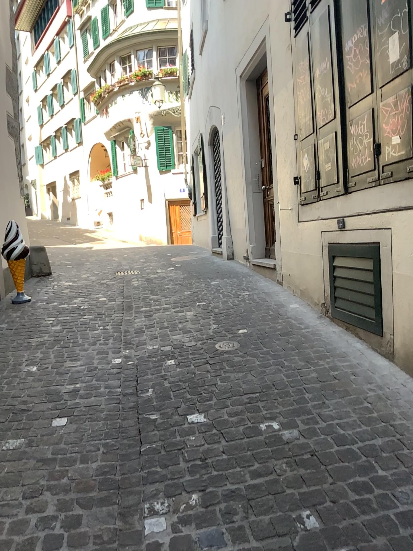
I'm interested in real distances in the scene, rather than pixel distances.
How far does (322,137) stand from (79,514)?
10.6ft

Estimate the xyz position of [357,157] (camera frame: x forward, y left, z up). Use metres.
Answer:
(3.19, -1.04, 0.81)

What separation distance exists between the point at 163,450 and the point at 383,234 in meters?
1.92

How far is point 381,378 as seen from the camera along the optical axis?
2.80 metres

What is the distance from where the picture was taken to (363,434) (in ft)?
7.34

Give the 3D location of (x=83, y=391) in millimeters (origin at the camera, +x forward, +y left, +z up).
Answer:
(2953, 794, -757)

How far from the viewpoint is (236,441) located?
229cm

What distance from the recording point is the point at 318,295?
14.0 feet

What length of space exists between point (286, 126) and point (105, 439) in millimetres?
3661

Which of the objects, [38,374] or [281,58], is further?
[281,58]

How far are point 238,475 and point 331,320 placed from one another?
2.23 metres

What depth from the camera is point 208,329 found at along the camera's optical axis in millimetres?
4000

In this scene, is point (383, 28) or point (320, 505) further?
point (383, 28)

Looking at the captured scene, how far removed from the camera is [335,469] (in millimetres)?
2006

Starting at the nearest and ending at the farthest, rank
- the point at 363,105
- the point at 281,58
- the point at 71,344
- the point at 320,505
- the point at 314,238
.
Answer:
the point at 320,505 → the point at 363,105 → the point at 71,344 → the point at 314,238 → the point at 281,58

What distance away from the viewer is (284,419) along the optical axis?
95.9 inches

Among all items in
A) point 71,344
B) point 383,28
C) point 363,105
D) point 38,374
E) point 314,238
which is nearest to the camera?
point 383,28

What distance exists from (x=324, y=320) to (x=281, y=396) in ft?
5.00

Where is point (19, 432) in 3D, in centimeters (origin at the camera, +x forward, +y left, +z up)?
(249, 102, -86)

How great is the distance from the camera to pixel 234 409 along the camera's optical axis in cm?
260

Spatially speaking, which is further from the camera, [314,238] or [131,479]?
[314,238]

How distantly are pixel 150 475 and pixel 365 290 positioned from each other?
2025mm

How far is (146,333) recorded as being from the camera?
4.02 m
